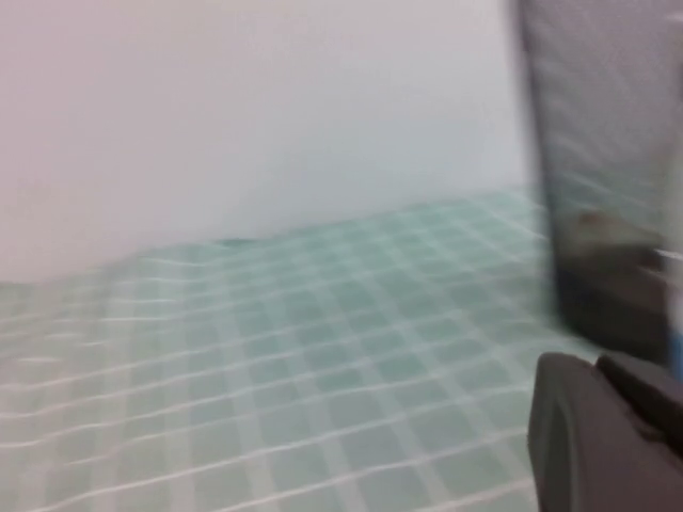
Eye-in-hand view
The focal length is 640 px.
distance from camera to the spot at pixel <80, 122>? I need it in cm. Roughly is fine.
About 69 centimetres
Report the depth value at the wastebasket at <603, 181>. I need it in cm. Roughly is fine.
About 42 centimetres
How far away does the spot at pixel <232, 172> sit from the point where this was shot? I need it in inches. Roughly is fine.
About 29 inches
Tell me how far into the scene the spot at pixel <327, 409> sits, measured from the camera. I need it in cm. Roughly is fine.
About 44 centimetres
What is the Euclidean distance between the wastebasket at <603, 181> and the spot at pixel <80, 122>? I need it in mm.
About 528 millimetres
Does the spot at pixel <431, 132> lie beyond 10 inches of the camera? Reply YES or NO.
YES
